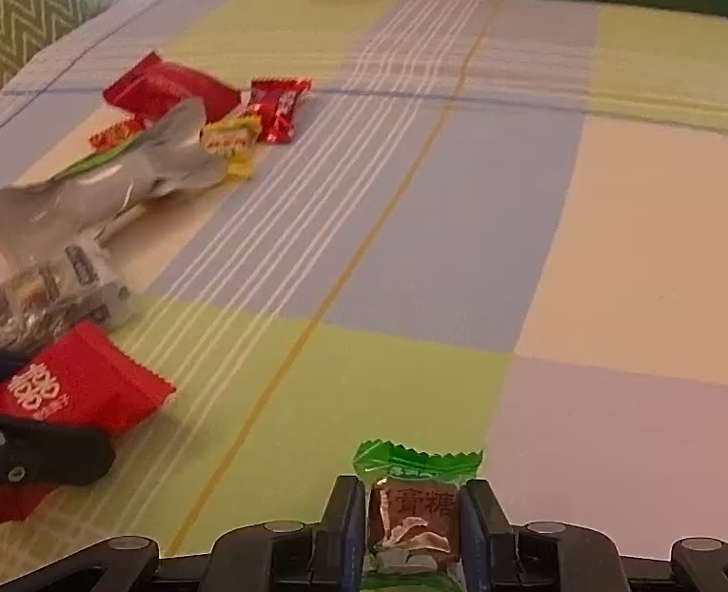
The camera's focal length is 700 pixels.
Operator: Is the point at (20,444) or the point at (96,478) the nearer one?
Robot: the point at (20,444)
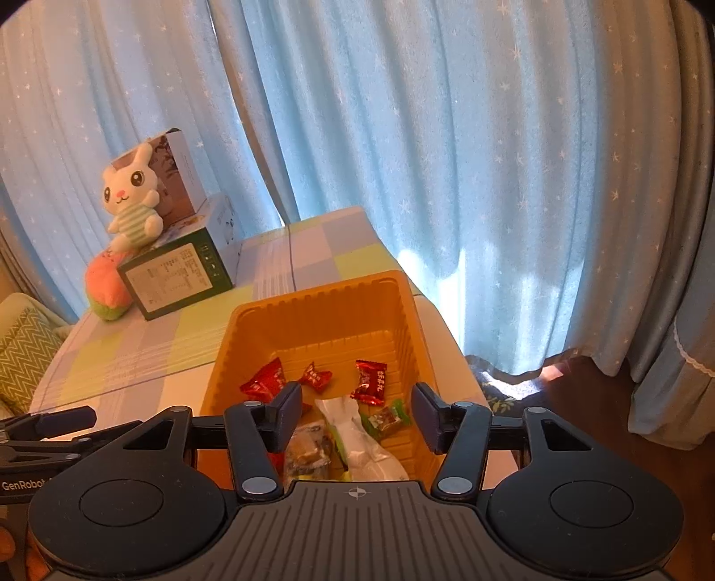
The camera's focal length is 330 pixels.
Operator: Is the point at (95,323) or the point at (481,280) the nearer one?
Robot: the point at (95,323)
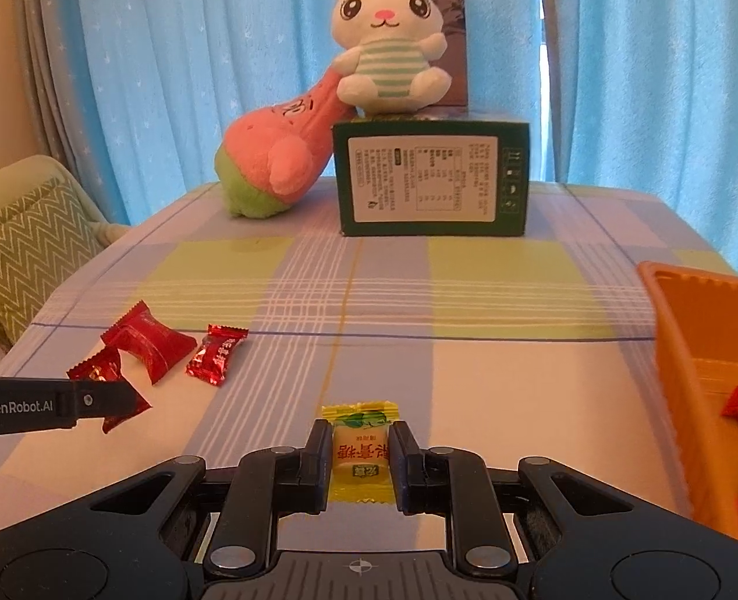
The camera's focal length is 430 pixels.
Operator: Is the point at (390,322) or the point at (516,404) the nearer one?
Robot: the point at (516,404)
